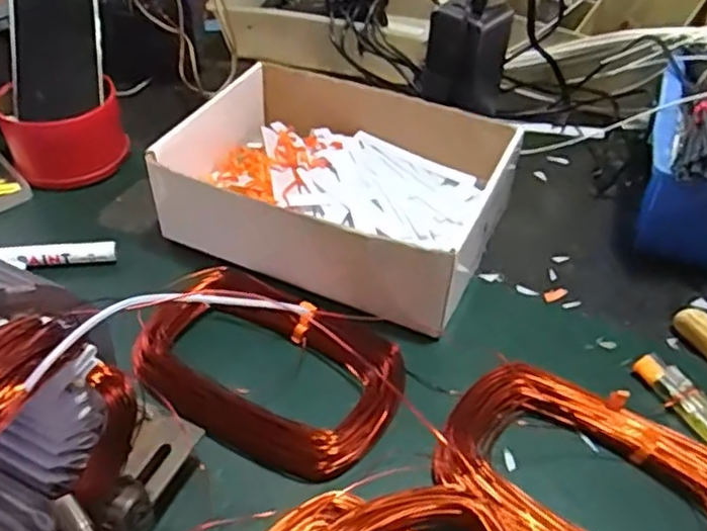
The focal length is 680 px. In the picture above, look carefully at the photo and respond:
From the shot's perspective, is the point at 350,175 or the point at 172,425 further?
the point at 350,175

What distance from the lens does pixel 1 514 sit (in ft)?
0.98

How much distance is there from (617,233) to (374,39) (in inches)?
12.01

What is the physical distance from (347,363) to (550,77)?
0.41 meters

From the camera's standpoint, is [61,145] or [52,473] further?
[61,145]

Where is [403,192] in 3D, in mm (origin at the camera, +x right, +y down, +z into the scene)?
(40, -60, 565)

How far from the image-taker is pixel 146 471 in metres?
0.38

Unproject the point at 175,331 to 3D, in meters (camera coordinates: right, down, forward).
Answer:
(-0.125, 0.046, 0.471)

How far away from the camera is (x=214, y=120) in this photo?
0.57m

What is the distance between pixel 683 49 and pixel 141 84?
0.53 metres

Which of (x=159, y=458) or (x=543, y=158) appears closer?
(x=159, y=458)

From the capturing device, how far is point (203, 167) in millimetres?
572

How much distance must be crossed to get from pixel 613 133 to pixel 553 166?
0.288ft

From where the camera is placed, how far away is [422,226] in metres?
0.54

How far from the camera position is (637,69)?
653 mm

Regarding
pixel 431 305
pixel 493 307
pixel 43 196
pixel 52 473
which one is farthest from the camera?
pixel 43 196

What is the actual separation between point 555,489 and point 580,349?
0.362ft

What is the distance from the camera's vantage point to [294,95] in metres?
0.62

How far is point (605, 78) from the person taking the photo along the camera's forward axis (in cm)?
67.6

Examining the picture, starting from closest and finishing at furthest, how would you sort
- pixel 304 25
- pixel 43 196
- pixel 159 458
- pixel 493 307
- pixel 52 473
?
1. pixel 52 473
2. pixel 159 458
3. pixel 493 307
4. pixel 43 196
5. pixel 304 25

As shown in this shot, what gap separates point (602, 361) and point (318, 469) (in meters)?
0.21

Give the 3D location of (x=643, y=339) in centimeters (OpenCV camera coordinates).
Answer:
(20.6, 5.3, 50.0)

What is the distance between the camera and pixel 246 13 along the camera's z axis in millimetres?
743
